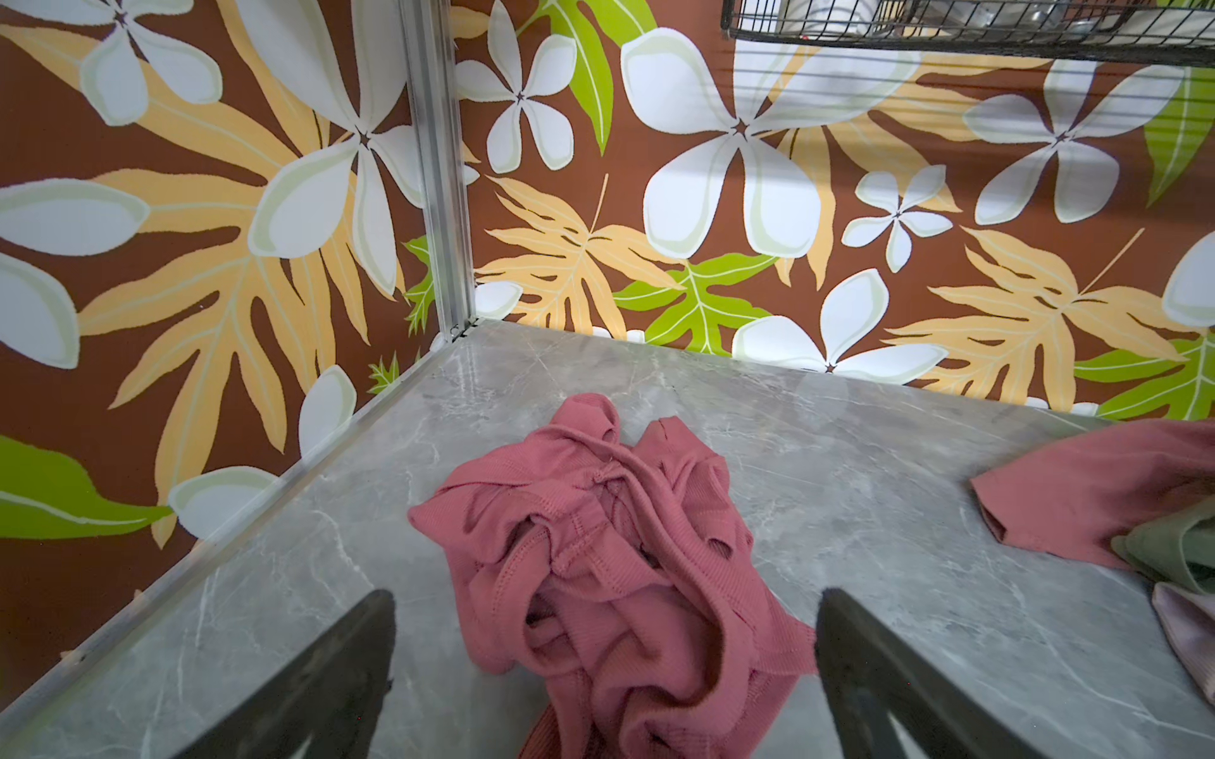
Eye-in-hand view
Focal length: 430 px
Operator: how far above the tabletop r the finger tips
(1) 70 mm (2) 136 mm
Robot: (2)
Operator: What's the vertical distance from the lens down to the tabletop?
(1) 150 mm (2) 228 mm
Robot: (2)
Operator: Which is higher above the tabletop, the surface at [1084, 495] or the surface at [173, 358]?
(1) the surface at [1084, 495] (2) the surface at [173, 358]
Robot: (2)
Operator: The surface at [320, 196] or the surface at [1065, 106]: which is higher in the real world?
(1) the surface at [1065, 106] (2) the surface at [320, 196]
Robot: (1)
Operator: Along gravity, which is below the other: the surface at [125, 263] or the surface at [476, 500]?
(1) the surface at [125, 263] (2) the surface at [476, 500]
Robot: (2)
